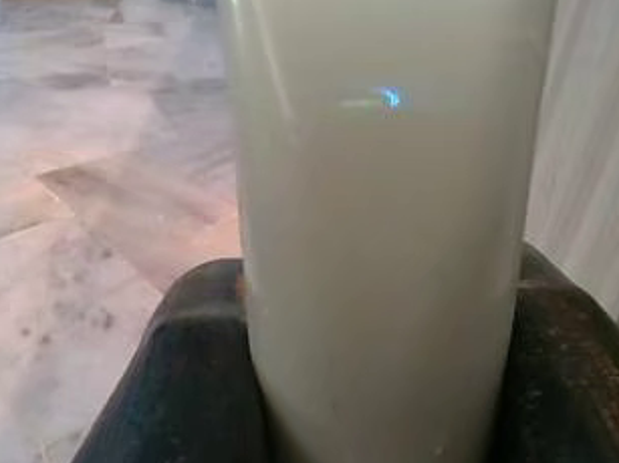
**For this image, is the camera closer to the surface at 251,302 or not, when compared with the surface at 69,278? Answer yes or no.**
yes

**From where this photo was taken, how far away is the surface at 253,395?**
6.5 centimetres

**Say the depth of the surface at 551,379.**
6.2 centimetres

**From the surface at 277,363, how far is the surface at 251,302?**
0.5 centimetres

**what is distance between the surface at 551,379 and the surface at 359,441**
1.5 centimetres

**How far is the surface at 478,351 from the surface at 253,395?**
1.8 centimetres

**the depth at the surface at 359,441?**
6.3 centimetres

**Checking: how far is the surface at 478,351 from my camera right now?**
6.2 centimetres

